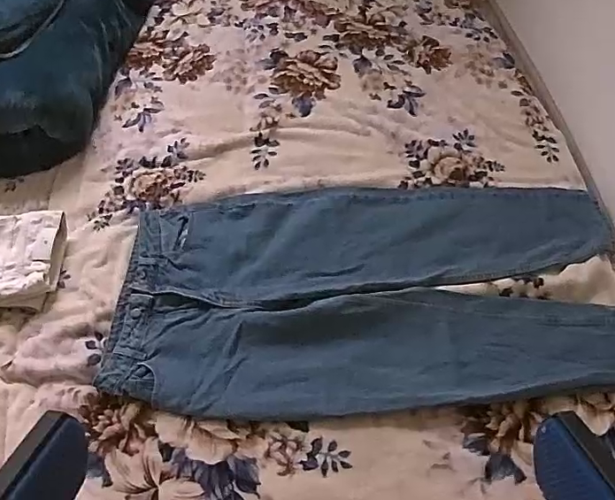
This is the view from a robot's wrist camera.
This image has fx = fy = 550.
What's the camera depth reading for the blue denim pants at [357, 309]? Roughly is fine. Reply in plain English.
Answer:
About 0.89 meters.
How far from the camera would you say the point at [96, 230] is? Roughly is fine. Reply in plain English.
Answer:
Around 1.03 meters.
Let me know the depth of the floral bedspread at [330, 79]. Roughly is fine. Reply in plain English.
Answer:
Maybe 1.22 meters.
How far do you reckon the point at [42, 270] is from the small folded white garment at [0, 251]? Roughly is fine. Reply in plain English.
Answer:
It comes to 0.13 meters.
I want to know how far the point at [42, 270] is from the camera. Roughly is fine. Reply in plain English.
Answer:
Around 0.94 meters.
